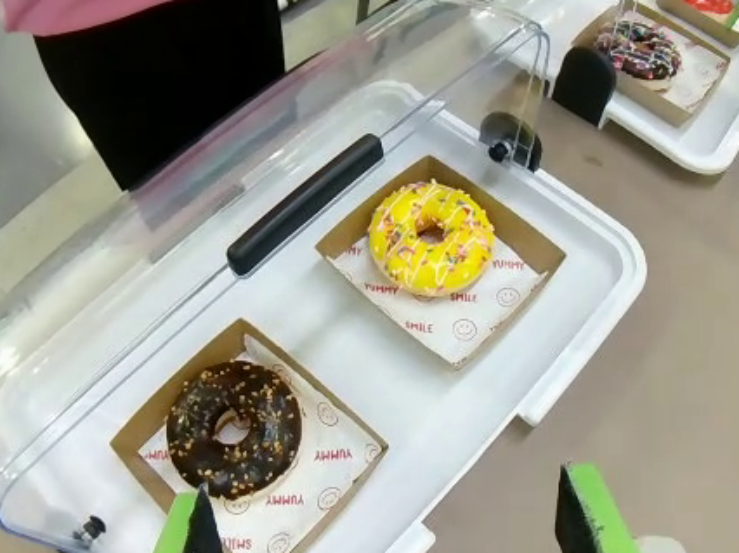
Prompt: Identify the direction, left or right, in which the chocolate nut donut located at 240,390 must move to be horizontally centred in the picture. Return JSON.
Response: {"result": "right"}

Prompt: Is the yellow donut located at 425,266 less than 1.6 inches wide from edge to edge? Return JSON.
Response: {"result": false}

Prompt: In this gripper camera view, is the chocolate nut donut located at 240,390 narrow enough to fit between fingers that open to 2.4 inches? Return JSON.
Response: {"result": false}

